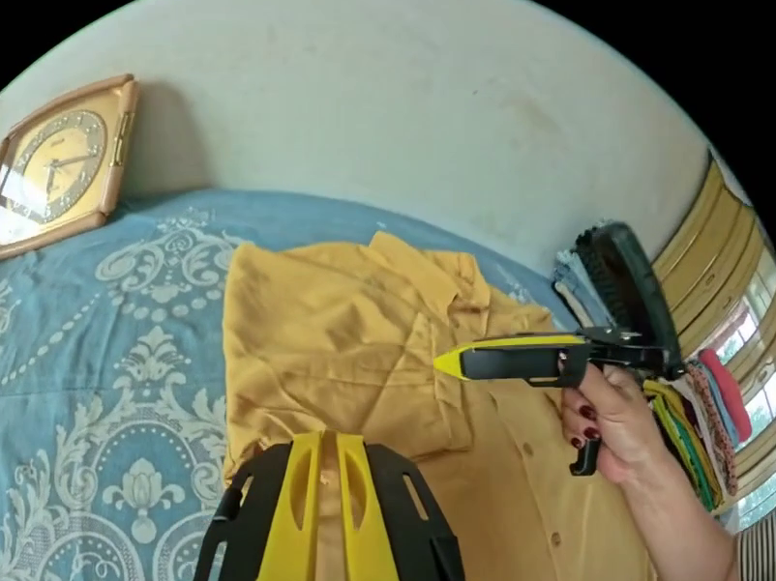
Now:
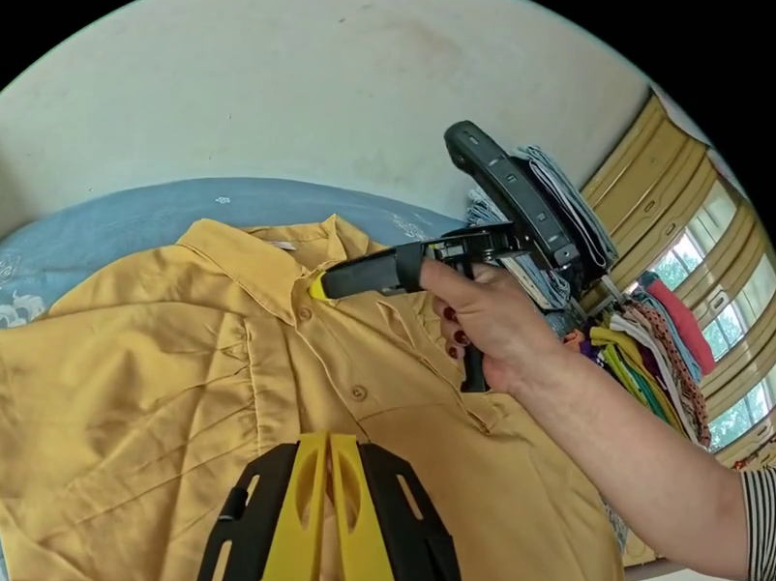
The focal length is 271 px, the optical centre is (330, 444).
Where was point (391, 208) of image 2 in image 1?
[496, 258]
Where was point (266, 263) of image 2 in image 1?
[433, 275]
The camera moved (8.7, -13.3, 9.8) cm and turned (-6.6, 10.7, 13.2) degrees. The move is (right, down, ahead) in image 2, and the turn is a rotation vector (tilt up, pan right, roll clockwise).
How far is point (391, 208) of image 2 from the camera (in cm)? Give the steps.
Match in image 1: (496, 258)
Lens distortion: too large to triangulate
Depth by eye ≈ 49.9 cm
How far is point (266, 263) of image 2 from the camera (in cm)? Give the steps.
Match in image 1: (433, 275)
Lens distortion: too large to triangulate
Depth by eye ≈ 22.4 cm
